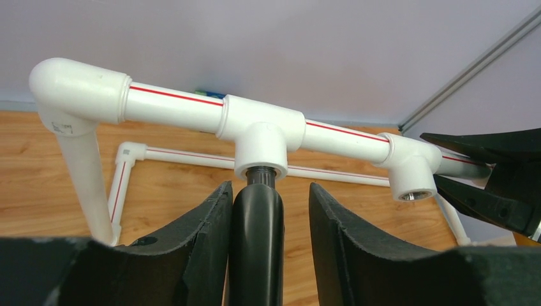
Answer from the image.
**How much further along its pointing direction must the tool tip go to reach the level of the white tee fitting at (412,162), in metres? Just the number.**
0.068

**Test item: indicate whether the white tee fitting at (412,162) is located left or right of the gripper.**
right

